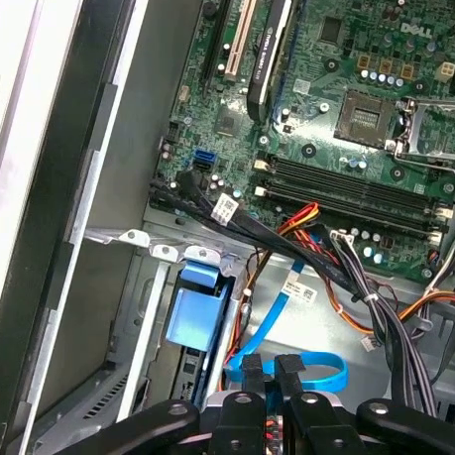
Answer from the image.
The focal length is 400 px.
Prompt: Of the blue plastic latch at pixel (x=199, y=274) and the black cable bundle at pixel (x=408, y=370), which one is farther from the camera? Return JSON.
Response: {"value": "black cable bundle"}

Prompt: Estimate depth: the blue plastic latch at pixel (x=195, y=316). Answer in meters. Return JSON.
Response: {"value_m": 0.19}

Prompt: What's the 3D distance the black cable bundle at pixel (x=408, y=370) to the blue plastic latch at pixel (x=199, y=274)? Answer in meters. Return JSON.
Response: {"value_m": 0.14}

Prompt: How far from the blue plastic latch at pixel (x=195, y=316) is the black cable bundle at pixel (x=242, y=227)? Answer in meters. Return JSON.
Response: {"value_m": 0.08}

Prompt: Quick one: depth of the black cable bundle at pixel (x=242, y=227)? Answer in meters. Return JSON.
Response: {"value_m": 0.26}

